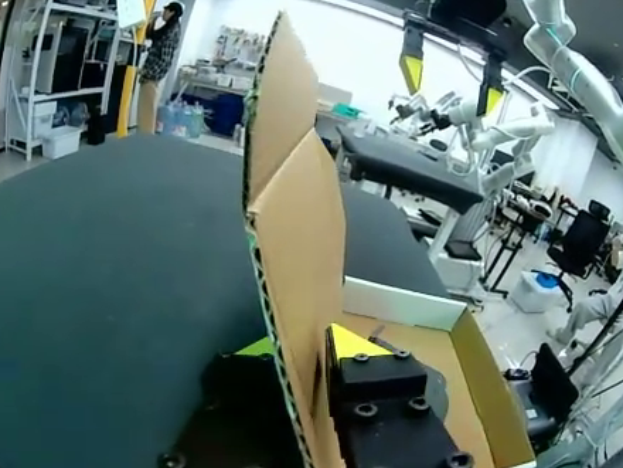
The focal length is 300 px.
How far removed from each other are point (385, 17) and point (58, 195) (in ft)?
16.443

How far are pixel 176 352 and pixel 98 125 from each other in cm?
352.2

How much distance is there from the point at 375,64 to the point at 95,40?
4.102 m

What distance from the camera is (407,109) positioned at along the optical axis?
6.389 feet

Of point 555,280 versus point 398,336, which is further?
point 555,280

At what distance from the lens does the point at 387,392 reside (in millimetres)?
72

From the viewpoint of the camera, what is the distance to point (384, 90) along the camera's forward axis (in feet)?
14.131

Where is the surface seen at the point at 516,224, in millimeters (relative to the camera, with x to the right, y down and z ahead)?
(1460, -45, 1778)

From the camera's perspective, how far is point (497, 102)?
25.6cm

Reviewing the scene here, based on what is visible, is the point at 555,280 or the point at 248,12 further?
the point at 248,12

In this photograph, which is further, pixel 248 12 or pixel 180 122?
pixel 248 12

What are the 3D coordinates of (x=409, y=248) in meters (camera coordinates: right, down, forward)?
(0.160, 0.025, 0.470)

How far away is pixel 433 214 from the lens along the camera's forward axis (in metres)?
2.191

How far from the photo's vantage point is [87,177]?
1.201 feet

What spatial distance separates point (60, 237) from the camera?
239 millimetres

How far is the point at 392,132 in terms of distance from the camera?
13.527 feet

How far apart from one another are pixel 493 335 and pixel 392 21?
4.587m
